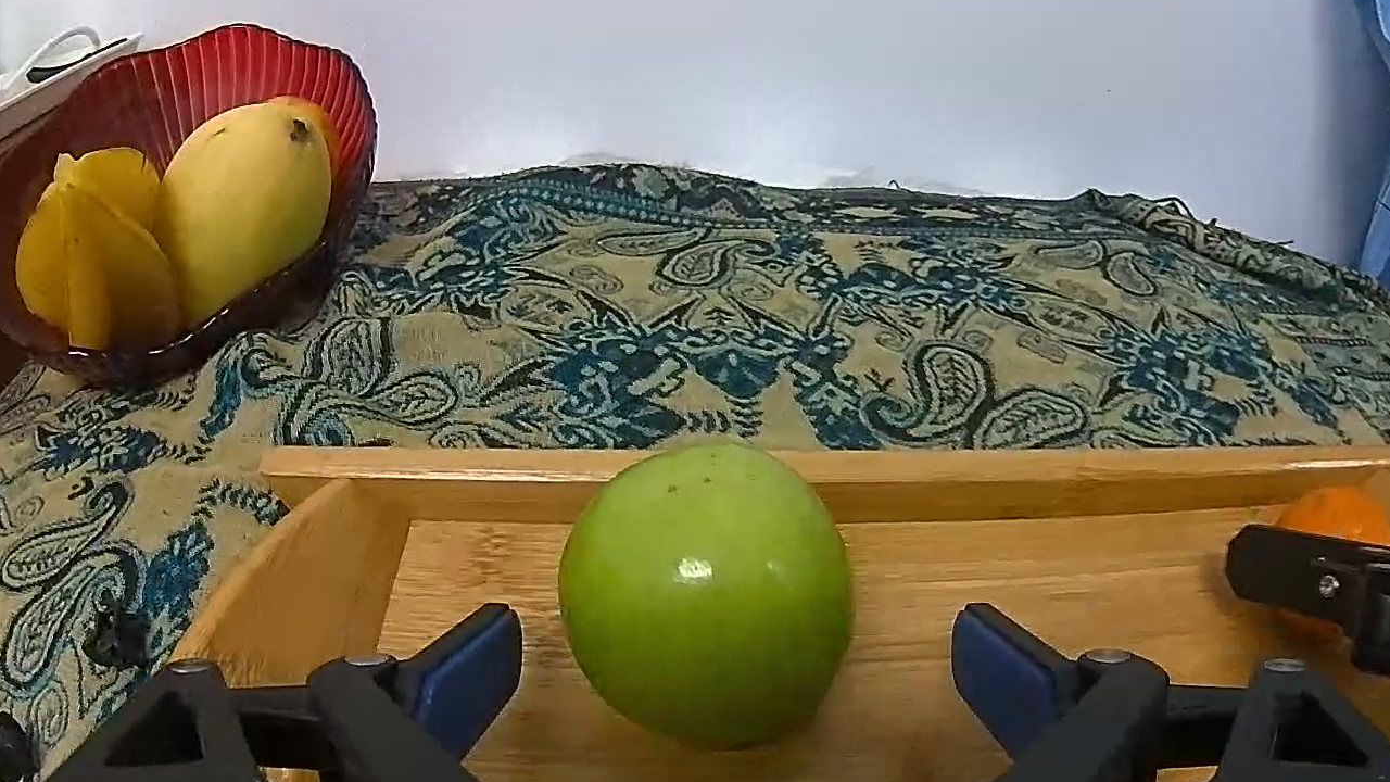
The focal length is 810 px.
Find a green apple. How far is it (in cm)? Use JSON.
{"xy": [709, 592], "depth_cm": 13.9}
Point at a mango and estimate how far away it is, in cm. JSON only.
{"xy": [248, 201], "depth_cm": 26.9}
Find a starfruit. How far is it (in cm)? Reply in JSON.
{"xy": [90, 244], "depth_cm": 22.5}
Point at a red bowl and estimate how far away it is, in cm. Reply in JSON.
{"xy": [204, 71], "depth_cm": 35.0}
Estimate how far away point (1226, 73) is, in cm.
50.2
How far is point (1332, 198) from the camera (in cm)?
56.5
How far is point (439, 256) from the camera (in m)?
0.349
